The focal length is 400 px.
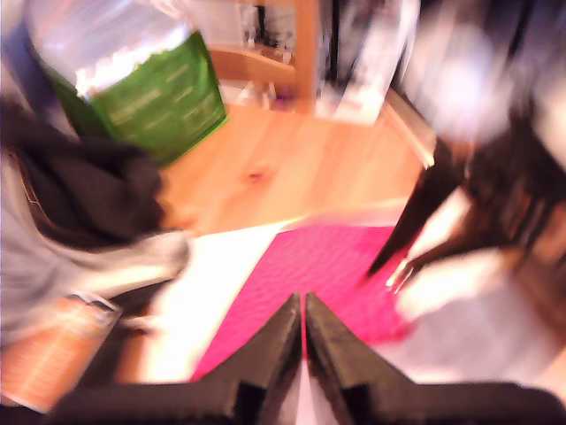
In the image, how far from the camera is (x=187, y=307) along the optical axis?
1.233 ft

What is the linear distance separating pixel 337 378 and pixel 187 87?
479mm

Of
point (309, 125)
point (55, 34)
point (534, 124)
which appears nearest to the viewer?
point (534, 124)

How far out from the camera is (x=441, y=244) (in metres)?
0.230

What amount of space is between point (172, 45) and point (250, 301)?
0.317m

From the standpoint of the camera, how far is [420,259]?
0.234 metres

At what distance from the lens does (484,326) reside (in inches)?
12.78

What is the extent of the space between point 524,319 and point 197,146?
0.424m

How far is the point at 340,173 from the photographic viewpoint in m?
0.474

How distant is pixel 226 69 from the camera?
69.4 cm

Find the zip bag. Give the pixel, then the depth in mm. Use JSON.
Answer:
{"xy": [318, 266], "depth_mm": 343}

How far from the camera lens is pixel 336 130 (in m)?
0.534

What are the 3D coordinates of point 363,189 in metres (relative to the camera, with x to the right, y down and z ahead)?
(0.083, -0.031, 0.451)

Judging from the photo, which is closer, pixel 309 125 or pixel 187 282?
pixel 187 282

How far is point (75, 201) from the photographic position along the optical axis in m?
0.394

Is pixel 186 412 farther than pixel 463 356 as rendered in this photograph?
No

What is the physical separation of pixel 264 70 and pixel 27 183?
1.361 feet

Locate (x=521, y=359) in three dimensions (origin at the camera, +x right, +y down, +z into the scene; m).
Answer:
(0.175, 0.107, 0.303)
